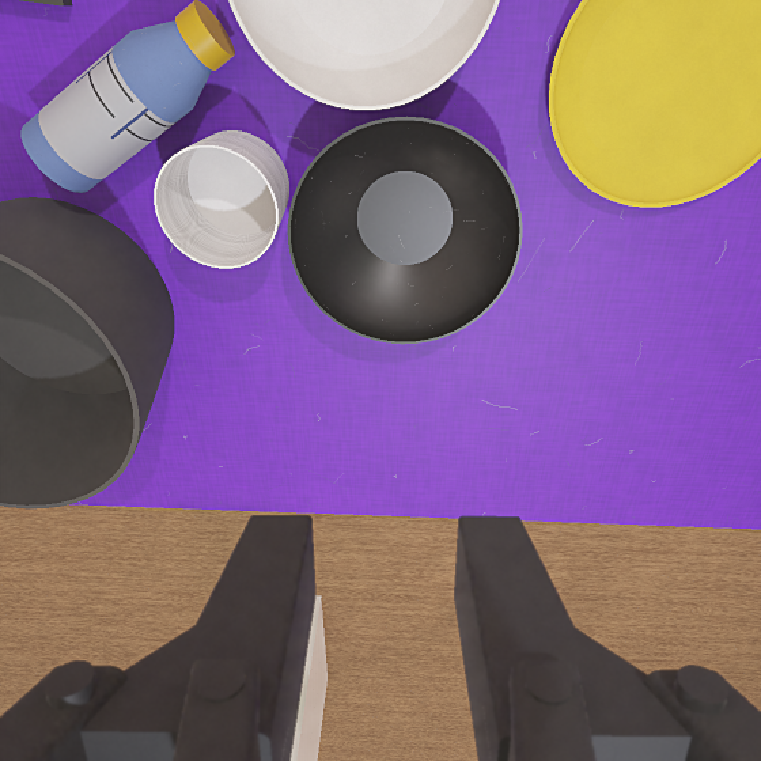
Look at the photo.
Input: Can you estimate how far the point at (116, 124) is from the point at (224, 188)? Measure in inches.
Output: 2.9 inches
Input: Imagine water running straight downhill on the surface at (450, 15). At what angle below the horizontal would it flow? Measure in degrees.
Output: 39°
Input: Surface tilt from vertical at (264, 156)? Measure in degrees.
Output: 3°
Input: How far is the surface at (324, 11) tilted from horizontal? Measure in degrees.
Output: 0°
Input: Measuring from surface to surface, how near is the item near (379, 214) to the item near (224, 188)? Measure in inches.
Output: 0.2 inches
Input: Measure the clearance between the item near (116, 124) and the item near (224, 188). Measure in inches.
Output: 0.6 inches
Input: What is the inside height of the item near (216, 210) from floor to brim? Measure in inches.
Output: 1.9 inches
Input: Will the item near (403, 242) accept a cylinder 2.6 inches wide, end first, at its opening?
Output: yes
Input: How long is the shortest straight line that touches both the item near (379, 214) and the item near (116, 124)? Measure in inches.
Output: 2.6 inches
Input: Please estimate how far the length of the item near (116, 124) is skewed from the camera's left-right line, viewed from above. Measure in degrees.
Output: 33°
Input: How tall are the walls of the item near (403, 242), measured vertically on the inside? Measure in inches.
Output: 1.6 inches
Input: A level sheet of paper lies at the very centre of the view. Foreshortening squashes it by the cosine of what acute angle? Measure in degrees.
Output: 33°
